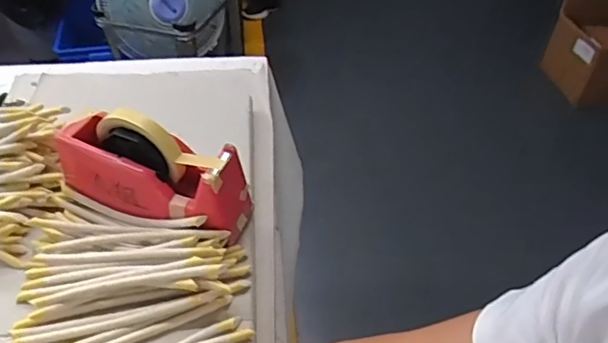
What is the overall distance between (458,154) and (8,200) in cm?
166.6

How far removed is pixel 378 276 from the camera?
84.21 inches

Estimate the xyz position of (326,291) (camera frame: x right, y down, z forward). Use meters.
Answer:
(0.087, 0.472, 2.035)

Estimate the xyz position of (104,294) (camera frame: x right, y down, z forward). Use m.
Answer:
(-0.188, 0.116, 0.489)

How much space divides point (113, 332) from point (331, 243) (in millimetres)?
1619

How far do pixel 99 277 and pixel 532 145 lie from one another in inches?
75.09

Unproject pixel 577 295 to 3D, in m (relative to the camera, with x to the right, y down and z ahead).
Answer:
(0.168, 0.076, 0.319)

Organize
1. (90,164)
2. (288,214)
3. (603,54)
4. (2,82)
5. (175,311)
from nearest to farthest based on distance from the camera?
(175,311) < (90,164) < (2,82) < (288,214) < (603,54)

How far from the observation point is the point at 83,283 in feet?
1.597

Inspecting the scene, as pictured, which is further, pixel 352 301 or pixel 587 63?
pixel 352 301

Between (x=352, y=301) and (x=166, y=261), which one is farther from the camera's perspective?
(x=352, y=301)

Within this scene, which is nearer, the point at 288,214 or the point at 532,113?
the point at 288,214

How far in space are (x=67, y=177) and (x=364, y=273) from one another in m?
1.688

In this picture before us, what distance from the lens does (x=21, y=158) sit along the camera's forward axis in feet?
1.885

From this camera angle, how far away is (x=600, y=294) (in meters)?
0.299

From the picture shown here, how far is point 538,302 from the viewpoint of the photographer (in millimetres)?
354

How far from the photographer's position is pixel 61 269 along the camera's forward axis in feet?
1.651

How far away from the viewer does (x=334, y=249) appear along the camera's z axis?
81.26 inches

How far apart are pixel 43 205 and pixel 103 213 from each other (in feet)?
0.248

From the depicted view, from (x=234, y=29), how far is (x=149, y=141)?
5.077 ft

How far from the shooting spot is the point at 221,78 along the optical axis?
32.60 inches

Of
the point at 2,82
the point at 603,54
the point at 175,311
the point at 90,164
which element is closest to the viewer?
the point at 175,311

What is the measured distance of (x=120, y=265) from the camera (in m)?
0.496
